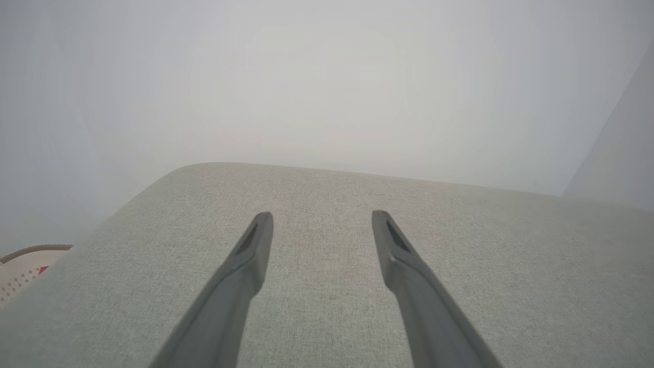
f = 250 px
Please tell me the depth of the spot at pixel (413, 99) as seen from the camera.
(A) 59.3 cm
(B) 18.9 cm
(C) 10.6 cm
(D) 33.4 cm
A

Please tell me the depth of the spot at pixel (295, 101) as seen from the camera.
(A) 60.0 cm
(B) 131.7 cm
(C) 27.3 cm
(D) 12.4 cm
A

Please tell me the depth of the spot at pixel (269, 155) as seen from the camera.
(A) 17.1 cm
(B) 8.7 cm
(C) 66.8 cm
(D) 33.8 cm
C

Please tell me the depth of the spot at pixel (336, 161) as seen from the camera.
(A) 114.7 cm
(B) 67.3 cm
B

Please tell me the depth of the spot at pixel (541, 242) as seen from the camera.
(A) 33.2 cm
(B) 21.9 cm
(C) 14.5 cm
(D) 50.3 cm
A

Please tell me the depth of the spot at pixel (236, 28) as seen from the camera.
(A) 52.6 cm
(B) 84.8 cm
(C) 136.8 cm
A

